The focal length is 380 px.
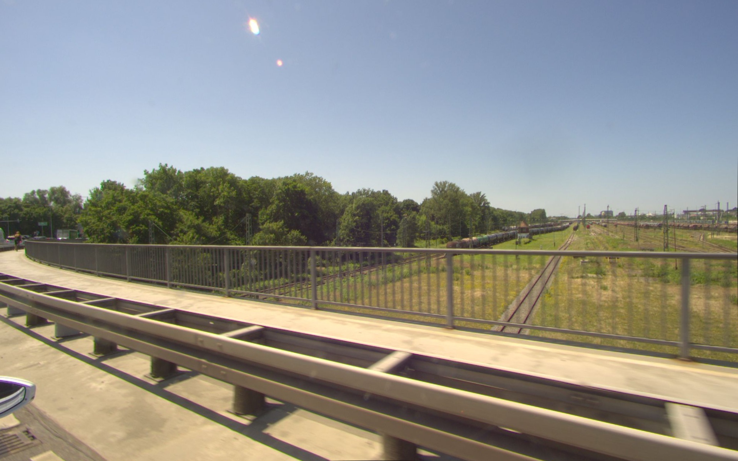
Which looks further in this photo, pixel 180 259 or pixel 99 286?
pixel 99 286

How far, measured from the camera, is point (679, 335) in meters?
31.5

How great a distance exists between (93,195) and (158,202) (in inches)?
567

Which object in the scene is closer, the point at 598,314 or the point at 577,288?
the point at 598,314

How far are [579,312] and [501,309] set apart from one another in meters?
7.73

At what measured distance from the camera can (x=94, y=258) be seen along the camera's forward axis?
1211 cm

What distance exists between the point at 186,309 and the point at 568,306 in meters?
44.0

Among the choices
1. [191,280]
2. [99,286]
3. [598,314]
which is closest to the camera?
[191,280]

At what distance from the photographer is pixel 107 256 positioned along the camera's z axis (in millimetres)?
11327

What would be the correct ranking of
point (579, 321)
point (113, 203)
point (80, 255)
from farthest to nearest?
point (113, 203)
point (579, 321)
point (80, 255)

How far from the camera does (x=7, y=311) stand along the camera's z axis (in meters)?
6.98

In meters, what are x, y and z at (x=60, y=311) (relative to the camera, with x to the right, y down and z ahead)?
(-3.64, 0.84, 4.44)

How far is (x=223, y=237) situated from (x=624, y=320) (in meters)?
67.0

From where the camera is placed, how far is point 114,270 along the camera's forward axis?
1105cm

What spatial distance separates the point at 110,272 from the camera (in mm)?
11211

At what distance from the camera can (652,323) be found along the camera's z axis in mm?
35456

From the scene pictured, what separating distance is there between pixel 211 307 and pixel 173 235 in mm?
71919

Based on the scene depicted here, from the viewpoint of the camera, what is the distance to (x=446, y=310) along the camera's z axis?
41.5 meters

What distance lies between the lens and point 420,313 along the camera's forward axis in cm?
4086

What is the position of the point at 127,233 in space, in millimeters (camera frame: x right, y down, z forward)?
(-40951, -586, 63806)

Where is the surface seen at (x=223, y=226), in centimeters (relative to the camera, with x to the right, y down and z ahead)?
(-2892, -211, 7506)

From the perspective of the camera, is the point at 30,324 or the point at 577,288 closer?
the point at 30,324

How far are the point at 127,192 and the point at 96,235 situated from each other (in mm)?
12652
